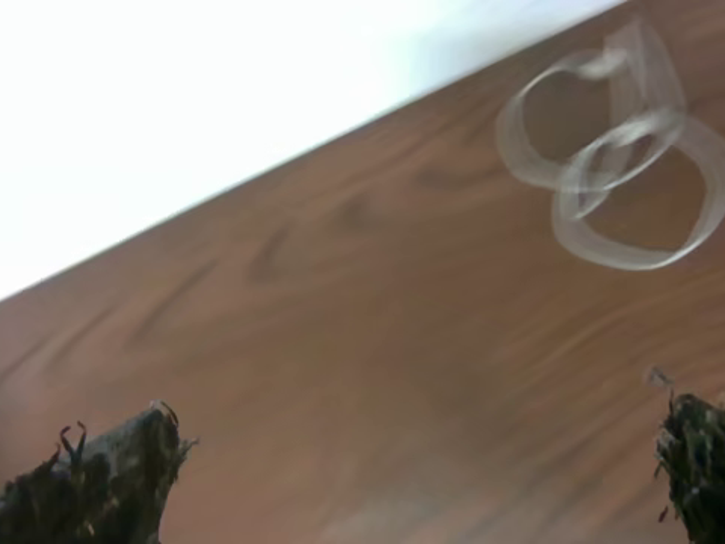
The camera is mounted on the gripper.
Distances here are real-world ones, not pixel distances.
the point at (228, 109) / the point at (231, 111) distance - 0.1 inches.
depth of the point at (464, 405) - 13.5 inches.
the point at (153, 268) distance from lens - 19.0 inches.
shallower of the point at (38, 318) and the point at (231, 111) - The point at (231, 111).
the point at (228, 109) depth - 15.3 inches.
3D dist the point at (120, 325) to the point at (464, 405) - 13.1 inches.
